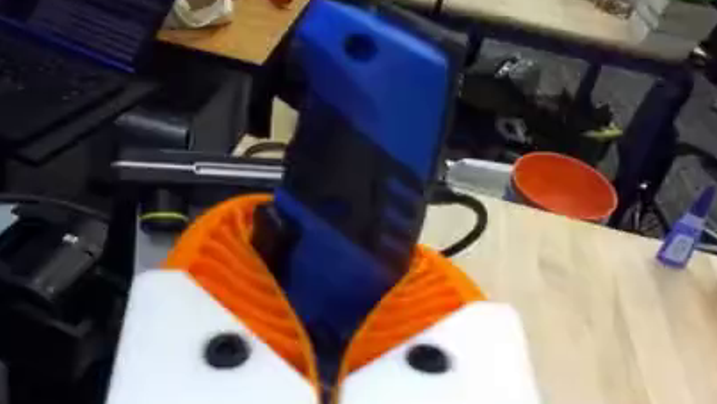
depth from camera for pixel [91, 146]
Approximately 152.0cm.
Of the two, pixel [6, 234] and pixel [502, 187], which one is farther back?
Pixel [502, 187] sits farther back.
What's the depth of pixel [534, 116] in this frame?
The depth is 268.4cm.
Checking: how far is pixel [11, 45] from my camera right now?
Around 90.3cm.
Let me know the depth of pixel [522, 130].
The camera is 271.9cm from pixel [522, 130].
